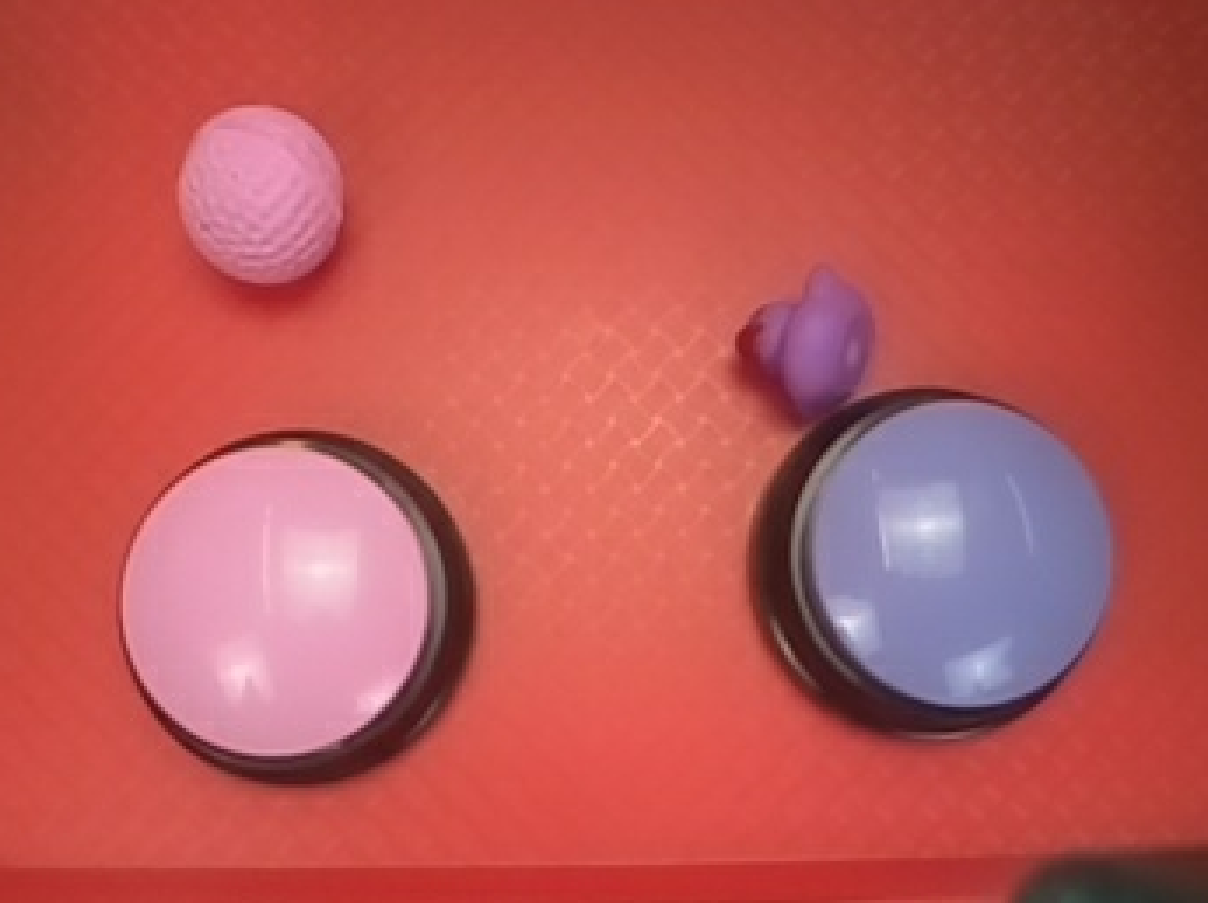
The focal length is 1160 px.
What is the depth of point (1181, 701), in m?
0.297
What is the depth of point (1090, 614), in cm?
26.3
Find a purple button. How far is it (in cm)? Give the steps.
Position in the image: (943, 551)
Opposite edges: (952, 393), (952, 729)
Span in pixels = 729 - 393 = 336 px
Real span ≈ 7.8 cm
Depth = focal length * real span / span in pixels = 1160 * 7.8 / 336 = 26.9 cm
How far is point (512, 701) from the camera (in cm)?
29.4
